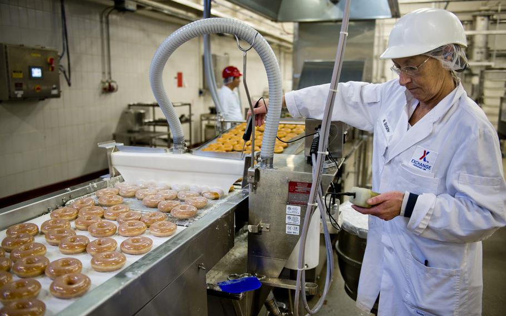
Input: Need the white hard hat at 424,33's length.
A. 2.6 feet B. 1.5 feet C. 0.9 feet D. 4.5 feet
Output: C
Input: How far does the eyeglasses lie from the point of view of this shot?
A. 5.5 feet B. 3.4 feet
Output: A
